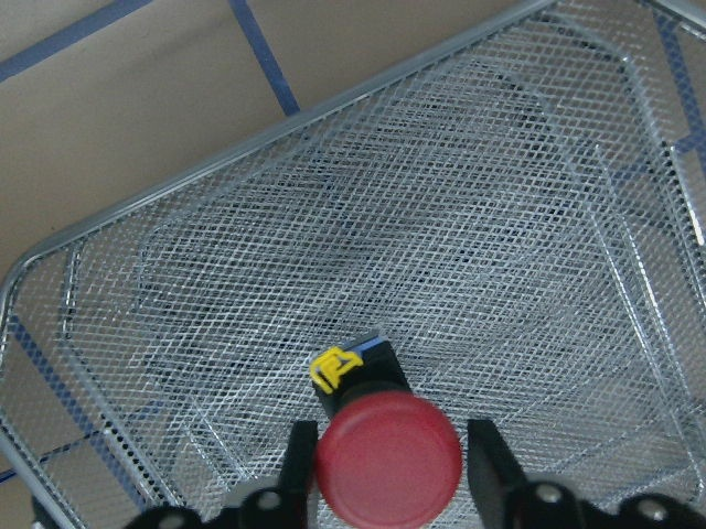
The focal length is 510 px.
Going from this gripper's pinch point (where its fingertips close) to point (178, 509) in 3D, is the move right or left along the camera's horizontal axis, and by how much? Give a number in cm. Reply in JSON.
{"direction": "left", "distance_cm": 4.9}

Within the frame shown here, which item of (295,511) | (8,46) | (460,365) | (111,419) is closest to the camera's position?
(295,511)

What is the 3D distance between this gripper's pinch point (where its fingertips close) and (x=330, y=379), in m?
0.03

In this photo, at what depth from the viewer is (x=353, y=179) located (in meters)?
0.30

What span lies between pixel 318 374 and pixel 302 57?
21.3 centimetres

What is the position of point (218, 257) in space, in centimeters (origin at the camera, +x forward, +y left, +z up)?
(30.2, 8.0, 0.5)

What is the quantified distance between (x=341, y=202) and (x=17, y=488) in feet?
1.05

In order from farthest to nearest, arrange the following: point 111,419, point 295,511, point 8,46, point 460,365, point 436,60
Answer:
point 8,46
point 460,365
point 111,419
point 436,60
point 295,511

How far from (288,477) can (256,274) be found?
177 millimetres

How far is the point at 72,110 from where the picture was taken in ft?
1.03

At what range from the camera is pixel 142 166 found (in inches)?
12.78

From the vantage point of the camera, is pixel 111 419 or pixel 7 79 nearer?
pixel 111 419

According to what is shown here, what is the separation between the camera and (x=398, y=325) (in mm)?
268

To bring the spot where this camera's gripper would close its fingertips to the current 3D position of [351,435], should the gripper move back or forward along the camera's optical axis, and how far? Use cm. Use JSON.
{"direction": "back", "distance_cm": 2.4}

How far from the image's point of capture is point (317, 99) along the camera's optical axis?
1.050 feet

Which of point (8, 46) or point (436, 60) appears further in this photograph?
point (8, 46)

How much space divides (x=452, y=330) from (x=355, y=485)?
0.477 feet

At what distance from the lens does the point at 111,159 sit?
0.32 meters

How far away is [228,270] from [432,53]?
0.18 m

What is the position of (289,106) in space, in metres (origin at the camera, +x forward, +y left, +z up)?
(0.321, 0.040, 0.100)

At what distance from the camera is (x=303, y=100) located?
320 mm

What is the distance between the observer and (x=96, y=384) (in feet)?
0.74

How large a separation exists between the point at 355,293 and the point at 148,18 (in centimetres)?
20.8

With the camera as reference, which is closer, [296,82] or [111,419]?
[111,419]

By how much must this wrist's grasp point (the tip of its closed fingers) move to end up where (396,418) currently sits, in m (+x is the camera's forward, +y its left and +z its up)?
(-0.023, 0.001, 0.017)

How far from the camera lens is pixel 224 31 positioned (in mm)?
309

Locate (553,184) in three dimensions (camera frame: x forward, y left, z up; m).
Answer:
(0.270, -0.105, 0.043)
